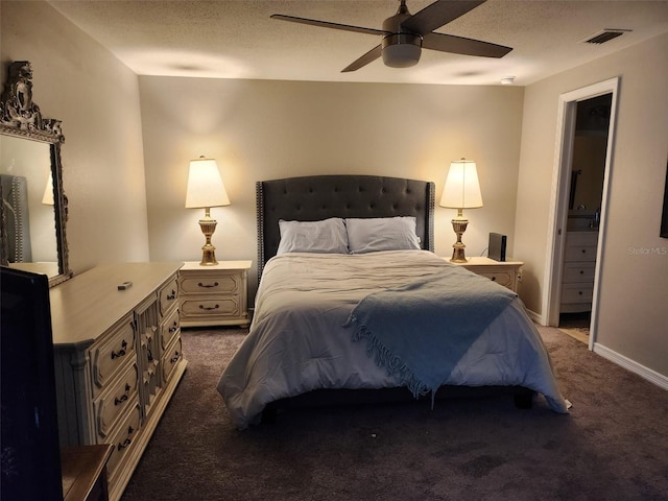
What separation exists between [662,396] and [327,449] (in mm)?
2212

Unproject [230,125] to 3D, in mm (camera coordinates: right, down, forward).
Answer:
(-1005, -1207, 4320)

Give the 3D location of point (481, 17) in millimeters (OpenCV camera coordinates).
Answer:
(886, -1399, 2678)

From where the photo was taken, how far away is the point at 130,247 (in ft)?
12.6

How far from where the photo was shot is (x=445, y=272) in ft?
10.4

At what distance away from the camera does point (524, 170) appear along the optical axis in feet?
15.3

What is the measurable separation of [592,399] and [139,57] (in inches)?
162

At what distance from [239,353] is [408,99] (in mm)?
3153

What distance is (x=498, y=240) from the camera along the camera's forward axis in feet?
14.6

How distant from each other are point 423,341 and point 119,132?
2892 mm

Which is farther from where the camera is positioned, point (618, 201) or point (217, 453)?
point (618, 201)

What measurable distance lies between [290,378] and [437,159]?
3.09m

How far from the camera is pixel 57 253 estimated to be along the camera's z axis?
248 centimetres

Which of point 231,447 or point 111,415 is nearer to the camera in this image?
point 111,415

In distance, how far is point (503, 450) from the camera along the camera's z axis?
2268mm

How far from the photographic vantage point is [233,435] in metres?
2.39

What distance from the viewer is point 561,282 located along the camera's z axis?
168 inches

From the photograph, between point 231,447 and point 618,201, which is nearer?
point 231,447

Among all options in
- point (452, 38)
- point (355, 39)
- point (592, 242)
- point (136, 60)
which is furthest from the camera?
point (592, 242)

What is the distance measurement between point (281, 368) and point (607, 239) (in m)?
2.76

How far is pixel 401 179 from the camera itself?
4.56 meters

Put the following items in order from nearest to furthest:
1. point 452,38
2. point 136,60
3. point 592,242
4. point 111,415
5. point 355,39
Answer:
point 111,415 < point 452,38 < point 355,39 < point 136,60 < point 592,242

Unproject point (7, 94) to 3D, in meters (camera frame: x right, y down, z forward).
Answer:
(-1.51, -0.72, 2.07)
